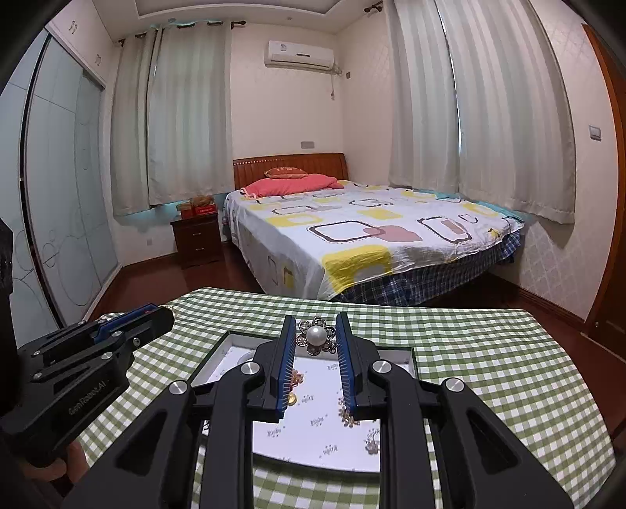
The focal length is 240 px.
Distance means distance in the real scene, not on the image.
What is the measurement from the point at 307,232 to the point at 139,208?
2.04 m

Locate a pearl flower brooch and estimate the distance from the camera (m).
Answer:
(316, 336), 0.121 m

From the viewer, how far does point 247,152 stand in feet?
7.63

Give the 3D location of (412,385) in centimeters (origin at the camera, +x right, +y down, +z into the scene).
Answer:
(3.2, 4.0, 6.7)

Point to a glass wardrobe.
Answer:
(59, 196)

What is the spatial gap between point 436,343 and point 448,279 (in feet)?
1.85

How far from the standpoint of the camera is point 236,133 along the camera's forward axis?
220.1 centimetres

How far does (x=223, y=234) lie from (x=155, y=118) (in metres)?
1.47

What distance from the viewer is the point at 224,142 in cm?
207.3

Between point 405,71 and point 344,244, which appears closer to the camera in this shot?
point 344,244

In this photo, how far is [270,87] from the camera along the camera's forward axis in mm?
2169

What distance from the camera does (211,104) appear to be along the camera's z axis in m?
1.88

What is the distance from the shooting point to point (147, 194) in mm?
1858

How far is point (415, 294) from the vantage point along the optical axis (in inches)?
29.44

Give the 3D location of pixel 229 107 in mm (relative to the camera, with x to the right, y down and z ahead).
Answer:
(-874, -1571, 1957)

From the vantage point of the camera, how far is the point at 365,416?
6.6 cm

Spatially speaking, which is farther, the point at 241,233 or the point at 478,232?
the point at 241,233

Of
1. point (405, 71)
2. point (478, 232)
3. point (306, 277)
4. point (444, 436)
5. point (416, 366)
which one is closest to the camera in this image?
point (444, 436)

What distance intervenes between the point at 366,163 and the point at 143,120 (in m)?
2.45
